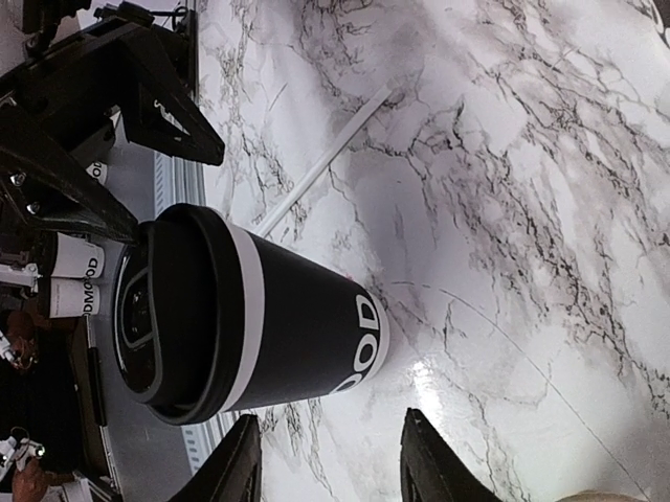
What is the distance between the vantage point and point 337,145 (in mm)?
240

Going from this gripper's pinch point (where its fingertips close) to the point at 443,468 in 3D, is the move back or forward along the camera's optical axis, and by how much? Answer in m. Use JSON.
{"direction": "back", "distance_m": 0.030}

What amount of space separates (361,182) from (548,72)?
0.131 m

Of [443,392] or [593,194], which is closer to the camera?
[593,194]

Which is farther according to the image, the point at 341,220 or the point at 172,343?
the point at 341,220

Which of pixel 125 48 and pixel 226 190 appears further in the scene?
pixel 226 190

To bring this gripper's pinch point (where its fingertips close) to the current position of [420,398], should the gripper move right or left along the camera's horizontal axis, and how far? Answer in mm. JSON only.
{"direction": "right", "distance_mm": 50}

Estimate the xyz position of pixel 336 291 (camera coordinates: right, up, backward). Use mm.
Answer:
(4, -18, -156)

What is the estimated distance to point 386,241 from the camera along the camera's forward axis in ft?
0.683

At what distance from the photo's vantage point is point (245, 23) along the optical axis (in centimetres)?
35.4

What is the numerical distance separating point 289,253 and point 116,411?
0.573 meters

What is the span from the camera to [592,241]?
134 millimetres

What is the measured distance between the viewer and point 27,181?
122 millimetres

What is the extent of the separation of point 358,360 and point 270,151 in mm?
192

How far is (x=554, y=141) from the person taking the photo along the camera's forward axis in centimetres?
14.9

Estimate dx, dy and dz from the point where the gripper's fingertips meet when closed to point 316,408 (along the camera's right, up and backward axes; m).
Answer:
(-0.008, -0.055, -0.133)

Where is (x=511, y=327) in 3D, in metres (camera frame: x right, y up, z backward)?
(0.089, -0.038, -0.156)

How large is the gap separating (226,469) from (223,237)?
7.4 centimetres

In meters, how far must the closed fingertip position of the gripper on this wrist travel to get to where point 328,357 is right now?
0.050

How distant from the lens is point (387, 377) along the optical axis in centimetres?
19.6

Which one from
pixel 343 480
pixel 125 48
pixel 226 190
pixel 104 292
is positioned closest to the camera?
pixel 125 48

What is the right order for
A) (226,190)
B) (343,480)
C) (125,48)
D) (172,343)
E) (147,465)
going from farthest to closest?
(147,465), (226,190), (343,480), (125,48), (172,343)

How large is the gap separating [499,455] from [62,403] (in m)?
1.081

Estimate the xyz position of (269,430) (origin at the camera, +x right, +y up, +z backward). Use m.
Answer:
(-0.044, -0.141, -0.254)

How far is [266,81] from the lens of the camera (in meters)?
0.307

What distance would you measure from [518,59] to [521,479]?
223 millimetres

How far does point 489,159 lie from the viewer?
0.563 ft
